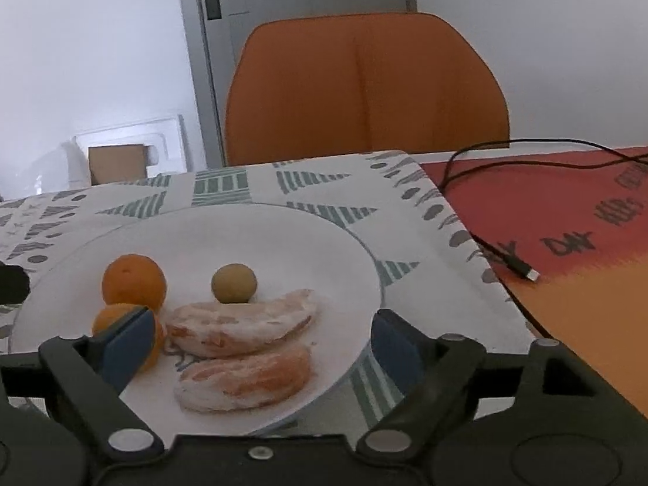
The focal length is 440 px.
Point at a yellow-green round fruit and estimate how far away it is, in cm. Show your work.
Position in the image: (233, 283)
Opposite edges: (211, 284), (256, 282)
Span in pixels = √((256 - 211)² + (284 - 282)²) = 45 px
True span ≈ 2.7 cm
Depth = focal length × true span / span in pixels = 440 × 2.7 / 45 = 26.4 cm
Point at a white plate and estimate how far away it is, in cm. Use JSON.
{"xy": [292, 249], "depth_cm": 28.1}
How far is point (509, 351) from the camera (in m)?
0.195
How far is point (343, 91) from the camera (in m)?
0.714
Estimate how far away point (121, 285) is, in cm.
24.8
